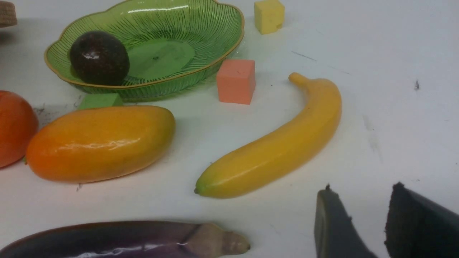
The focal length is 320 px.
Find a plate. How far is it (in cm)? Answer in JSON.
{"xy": [215, 36], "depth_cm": 45.4}
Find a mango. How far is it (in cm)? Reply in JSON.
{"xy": [100, 143], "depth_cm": 25.9}
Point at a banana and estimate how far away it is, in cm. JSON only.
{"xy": [279, 150], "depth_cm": 26.2}
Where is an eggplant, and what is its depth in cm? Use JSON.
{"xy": [118, 240], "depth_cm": 21.0}
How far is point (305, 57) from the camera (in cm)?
41.7
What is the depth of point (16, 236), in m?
0.255
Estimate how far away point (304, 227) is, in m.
0.242
